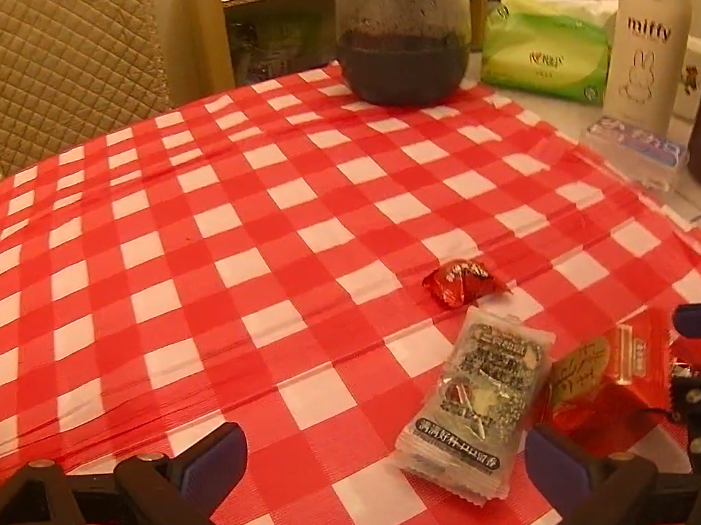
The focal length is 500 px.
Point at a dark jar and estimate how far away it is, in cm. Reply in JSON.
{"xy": [400, 20], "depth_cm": 38.2}
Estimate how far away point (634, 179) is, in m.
0.339
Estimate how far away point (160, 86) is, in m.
0.920
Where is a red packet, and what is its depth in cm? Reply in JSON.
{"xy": [601, 381], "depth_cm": 17.5}
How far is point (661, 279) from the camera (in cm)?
27.1
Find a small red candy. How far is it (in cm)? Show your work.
Location: (460, 284)
Opposite edges: (430, 295), (489, 271)
Apparent span = √((489 - 430)² + (295 - 271)²) = 64 px
Physical span ≈ 3.3 cm
Distance from the camera = focal length · physical span / apparent span = 500 · 3.3 / 64 = 25.8 cm
